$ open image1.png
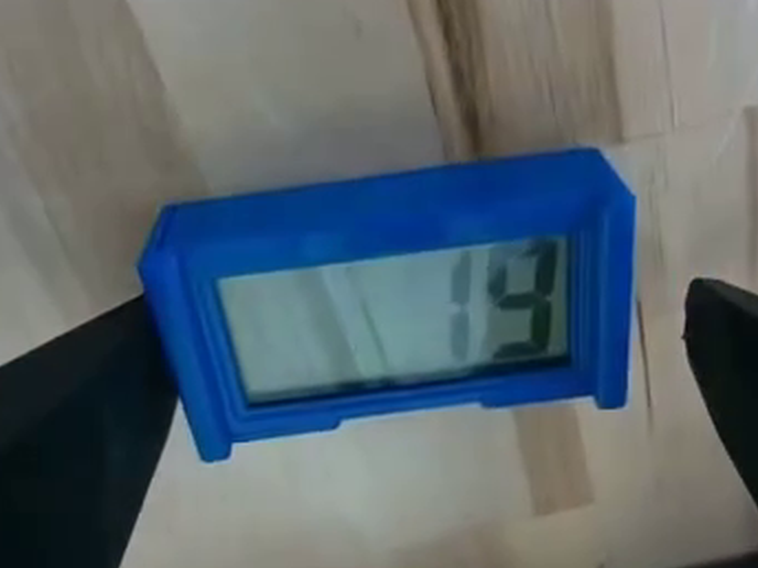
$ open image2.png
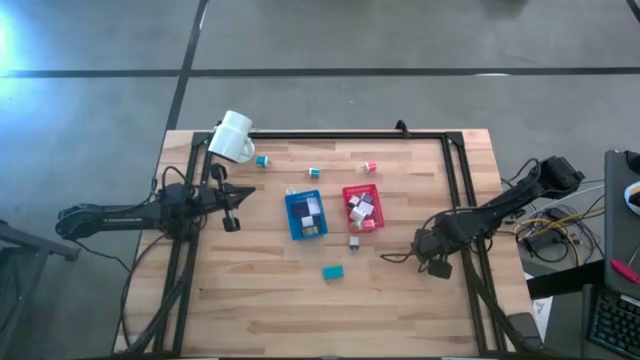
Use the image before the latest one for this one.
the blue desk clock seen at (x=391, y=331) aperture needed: 3.6 centimetres
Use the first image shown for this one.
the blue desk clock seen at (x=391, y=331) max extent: 6.3 centimetres
